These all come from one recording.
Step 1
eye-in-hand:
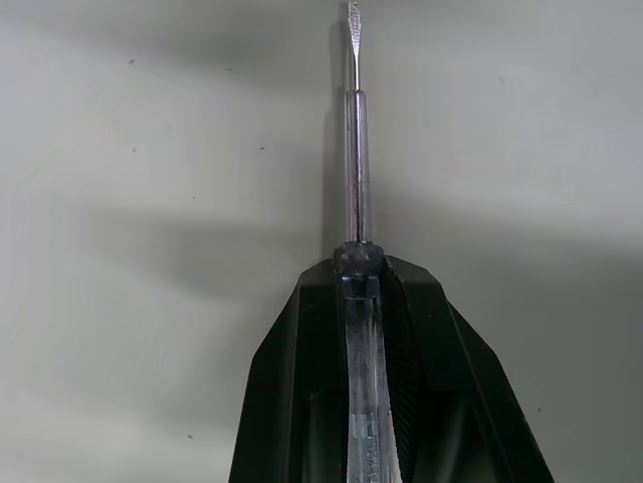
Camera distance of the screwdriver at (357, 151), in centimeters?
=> The screwdriver at (357, 151) lies at roughly 10.2 centimeters from the camera.
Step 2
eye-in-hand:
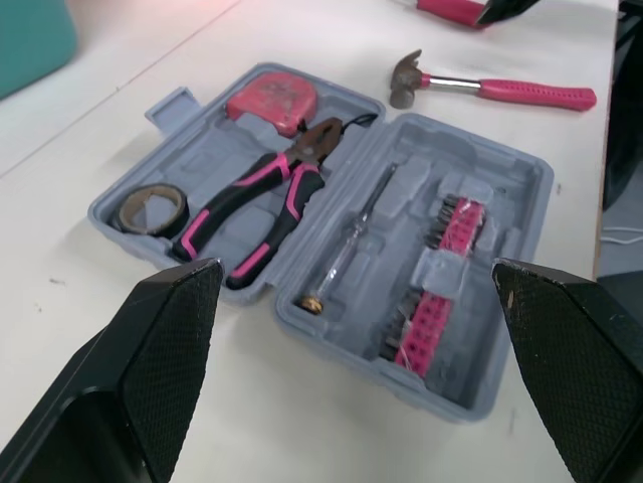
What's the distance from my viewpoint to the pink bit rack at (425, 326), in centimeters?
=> The estimated depth of the pink bit rack at (425, 326) from the camera is 20.7 centimeters.
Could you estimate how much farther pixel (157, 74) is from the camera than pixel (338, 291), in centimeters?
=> The depth gap between pixel (338, 291) and the farther pixel (157, 74) is 12.9 centimeters.
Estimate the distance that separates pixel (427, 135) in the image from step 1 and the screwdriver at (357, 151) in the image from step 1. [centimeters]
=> The screwdriver at (357, 151) in the image from step 1 lies at a distance from pixel (427, 135) in the image from step 1 of about 1.9 centimeters.
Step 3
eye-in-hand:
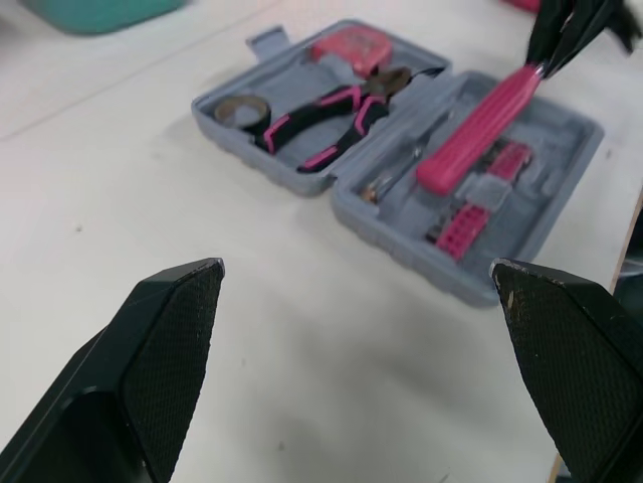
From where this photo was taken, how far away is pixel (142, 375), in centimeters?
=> The depth at pixel (142, 375) is 6.1 centimeters.
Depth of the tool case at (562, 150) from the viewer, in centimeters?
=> From the lens, the tool case at (562, 150) is about 29.5 centimeters away.
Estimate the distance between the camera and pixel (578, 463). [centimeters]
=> Pixel (578, 463) appears at a camera distance of 6.9 centimeters.
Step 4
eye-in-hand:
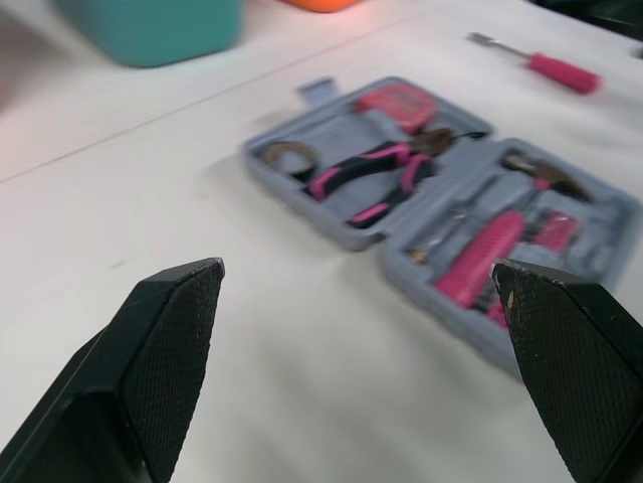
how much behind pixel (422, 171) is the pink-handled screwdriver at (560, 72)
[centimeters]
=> The depth of the pink-handled screwdriver at (560, 72) minus the depth of pixel (422, 171) comes out to 17.3 centimeters.
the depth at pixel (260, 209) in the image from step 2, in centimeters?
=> Pixel (260, 209) in the image from step 2 lies at roughly 25.4 centimeters from the camera.
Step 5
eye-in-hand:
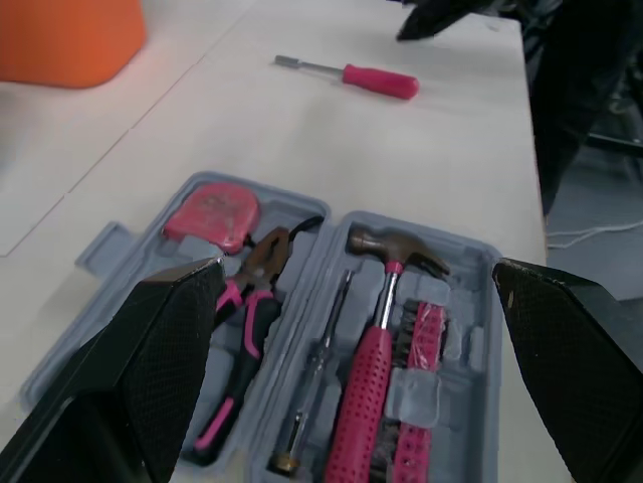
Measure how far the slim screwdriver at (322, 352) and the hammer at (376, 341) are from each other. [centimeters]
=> The Euclidean distance from the slim screwdriver at (322, 352) to the hammer at (376, 341) measures 3.4 centimeters.
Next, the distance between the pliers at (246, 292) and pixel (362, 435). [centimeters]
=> Measured point to point, the pliers at (246, 292) and pixel (362, 435) are 11.3 centimeters apart.
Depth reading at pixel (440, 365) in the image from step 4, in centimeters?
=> From the look of it, pixel (440, 365) in the image from step 4 is 21.2 centimeters from the camera.
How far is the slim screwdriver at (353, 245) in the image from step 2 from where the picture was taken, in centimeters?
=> The camera is separated from the slim screwdriver at (353, 245) in the image from step 2 by 24.0 centimeters.
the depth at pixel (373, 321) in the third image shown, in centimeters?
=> Seen from the camera, pixel (373, 321) in the third image shown lies at a depth of 21.4 centimeters.
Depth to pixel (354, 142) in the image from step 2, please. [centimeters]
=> From where the picture was taken, pixel (354, 142) in the image from step 2 is about 28.8 centimeters away.
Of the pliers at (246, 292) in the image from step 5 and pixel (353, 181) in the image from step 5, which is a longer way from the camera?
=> Depth comparison of the pliers at (246, 292) in the image from step 5 and pixel (353, 181) in the image from step 5: the farther is pixel (353, 181) in the image from step 5.
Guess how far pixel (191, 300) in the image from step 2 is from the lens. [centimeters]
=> The z-distance from the camera to pixel (191, 300) in the image from step 2 is 8.0 centimeters.
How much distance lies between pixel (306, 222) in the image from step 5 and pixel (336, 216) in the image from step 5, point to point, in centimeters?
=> The Euclidean distance from pixel (306, 222) in the image from step 5 to pixel (336, 216) in the image from step 5 measures 3.4 centimeters.
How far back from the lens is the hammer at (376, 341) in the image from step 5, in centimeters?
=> The camera is separated from the hammer at (376, 341) in the image from step 5 by 23.9 centimeters.
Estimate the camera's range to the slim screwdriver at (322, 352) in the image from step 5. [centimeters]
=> The depth at the slim screwdriver at (322, 352) in the image from step 5 is 23.7 centimeters.
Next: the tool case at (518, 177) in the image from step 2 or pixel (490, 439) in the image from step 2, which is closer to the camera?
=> For the tool case at (518, 177) in the image from step 2 versus pixel (490, 439) in the image from step 2, closer to the camera is pixel (490, 439) in the image from step 2.
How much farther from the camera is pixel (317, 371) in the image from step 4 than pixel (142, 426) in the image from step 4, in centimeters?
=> The depth of pixel (317, 371) in the image from step 4 exceeds that of pixel (142, 426) in the image from step 4 by 14.1 centimeters.
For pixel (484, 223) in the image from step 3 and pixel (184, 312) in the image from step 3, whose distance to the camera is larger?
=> Looking at pixel (484, 223) in the image from step 3 and pixel (184, 312) in the image from step 3, the one further back is pixel (484, 223) in the image from step 3.
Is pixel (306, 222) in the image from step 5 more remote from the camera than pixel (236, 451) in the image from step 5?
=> yes
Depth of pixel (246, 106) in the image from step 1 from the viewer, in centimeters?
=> Pixel (246, 106) in the image from step 1 sits 10.4 centimeters from the camera.
